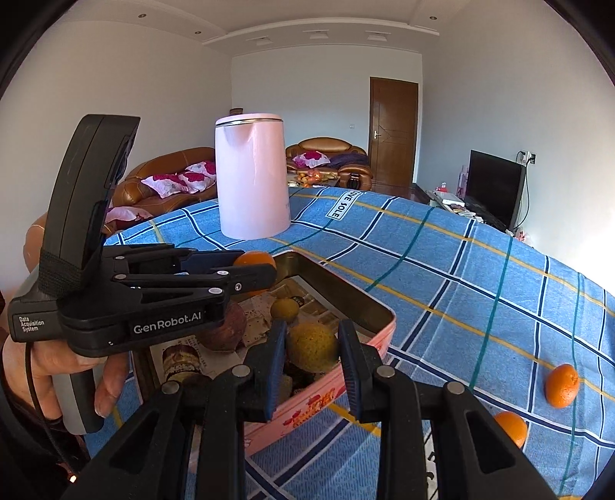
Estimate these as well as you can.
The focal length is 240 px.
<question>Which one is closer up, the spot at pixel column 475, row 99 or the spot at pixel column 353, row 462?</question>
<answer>The spot at pixel column 353, row 462.</answer>
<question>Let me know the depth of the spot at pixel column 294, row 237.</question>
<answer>About 40.7 cm.</answer>
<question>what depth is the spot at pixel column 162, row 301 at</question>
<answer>About 8.4 cm.</answer>
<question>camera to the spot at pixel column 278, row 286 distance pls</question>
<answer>About 28.2 cm.</answer>
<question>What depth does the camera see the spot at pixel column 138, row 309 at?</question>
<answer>About 7.4 cm.</answer>
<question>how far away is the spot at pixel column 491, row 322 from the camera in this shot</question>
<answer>About 21.8 cm.</answer>
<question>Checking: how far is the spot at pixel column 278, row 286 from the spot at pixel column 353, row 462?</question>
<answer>About 20.9 cm.</answer>
